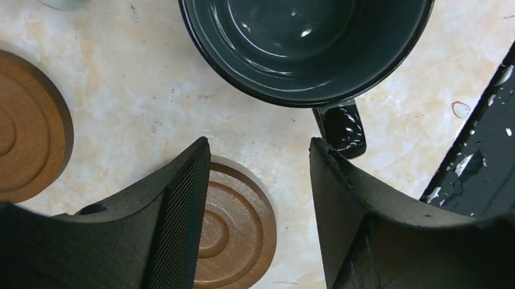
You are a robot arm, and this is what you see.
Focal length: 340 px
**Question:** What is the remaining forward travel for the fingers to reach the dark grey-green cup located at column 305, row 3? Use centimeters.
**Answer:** Approx. 8.6 centimeters.

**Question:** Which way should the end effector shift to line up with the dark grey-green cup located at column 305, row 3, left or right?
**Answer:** Looks like right.

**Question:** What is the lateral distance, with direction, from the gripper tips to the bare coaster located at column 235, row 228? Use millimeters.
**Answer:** 17 millimeters left, approximately.

